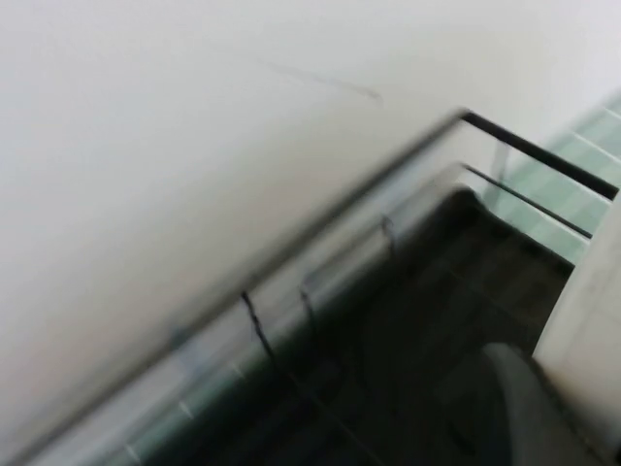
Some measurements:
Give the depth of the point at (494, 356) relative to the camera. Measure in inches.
4.3 in
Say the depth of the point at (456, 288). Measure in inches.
18.7 in
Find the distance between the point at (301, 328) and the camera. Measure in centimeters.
46.6 cm
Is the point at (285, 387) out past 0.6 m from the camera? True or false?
false
